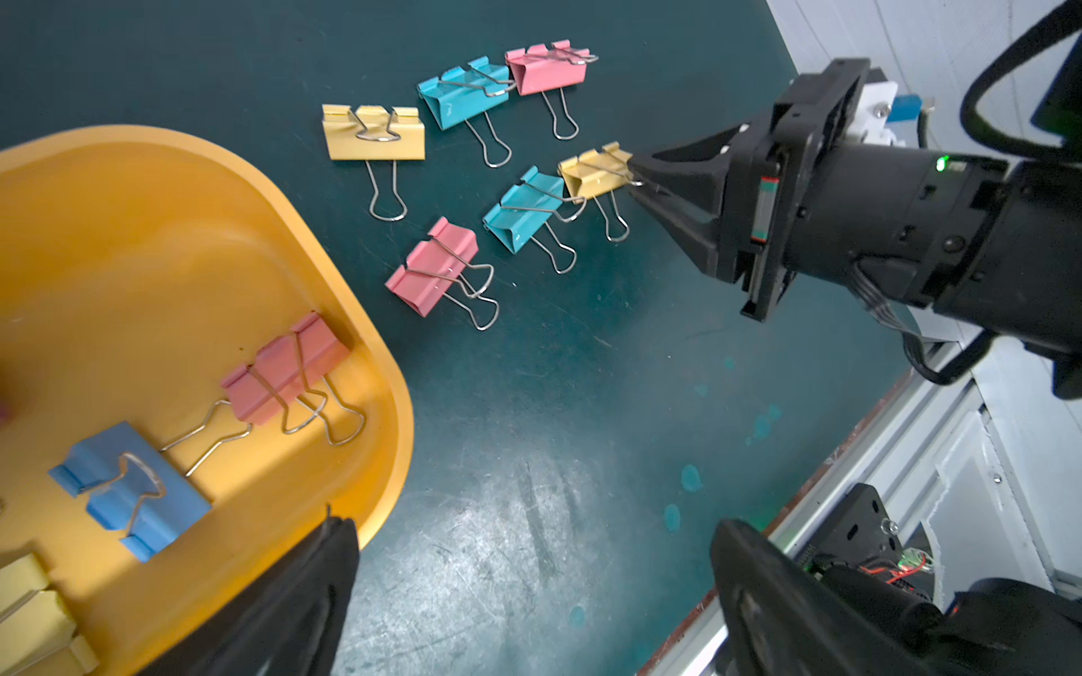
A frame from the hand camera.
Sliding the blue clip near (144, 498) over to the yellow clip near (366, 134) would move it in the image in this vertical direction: up.
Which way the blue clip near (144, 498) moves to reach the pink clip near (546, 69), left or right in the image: right.
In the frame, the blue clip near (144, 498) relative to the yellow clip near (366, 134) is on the left.
